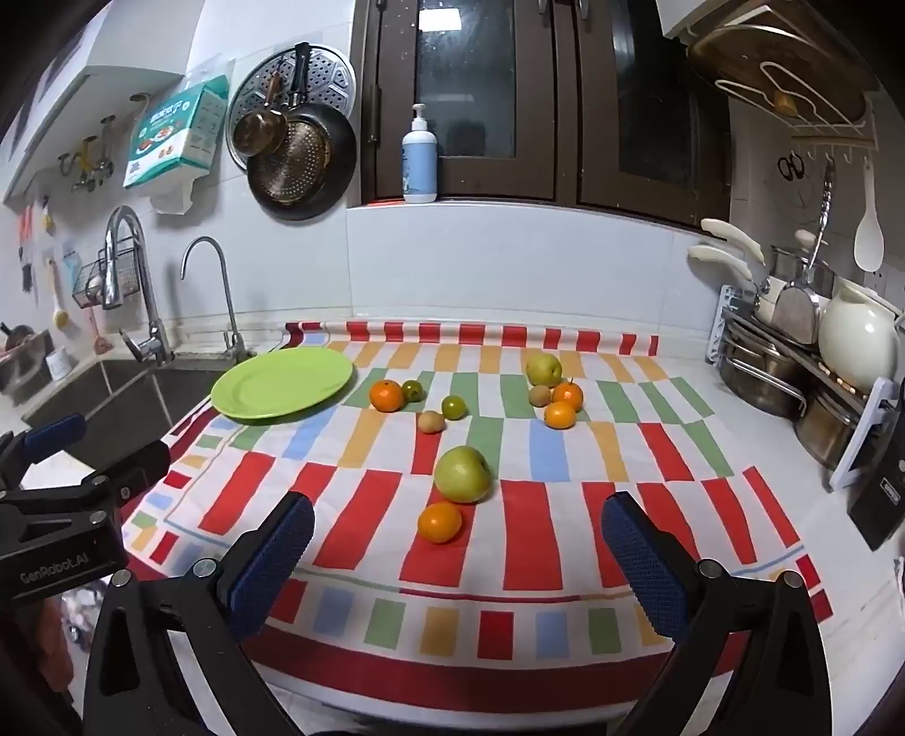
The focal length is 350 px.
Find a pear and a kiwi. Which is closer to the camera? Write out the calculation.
Pear: pixel (544, 369), depth ≈ 46.2 cm
Kiwi: pixel (431, 422), depth ≈ 38.1 cm
Depths: 38.1 < 46.2
Closer to the camera: kiwi
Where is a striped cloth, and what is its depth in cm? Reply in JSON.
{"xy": [509, 537], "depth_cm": 26.3}
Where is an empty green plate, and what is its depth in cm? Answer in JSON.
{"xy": [283, 384], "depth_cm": 47.4}
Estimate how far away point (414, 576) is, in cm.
23.0
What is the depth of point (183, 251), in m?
0.578
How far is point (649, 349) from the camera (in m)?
0.588
